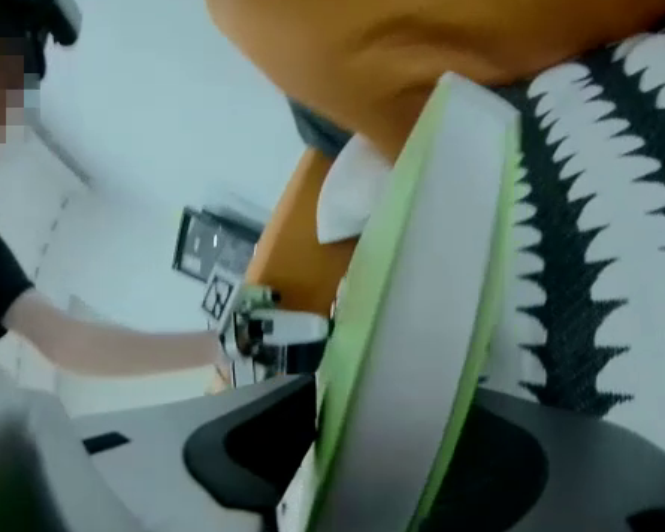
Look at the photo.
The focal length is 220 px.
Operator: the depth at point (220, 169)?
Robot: Maybe 96 cm.
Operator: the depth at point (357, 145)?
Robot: Maybe 30 cm.
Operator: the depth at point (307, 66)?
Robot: Maybe 16 cm.
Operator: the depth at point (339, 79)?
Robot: Maybe 16 cm.
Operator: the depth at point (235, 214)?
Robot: Maybe 137 cm.
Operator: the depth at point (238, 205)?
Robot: Maybe 126 cm.
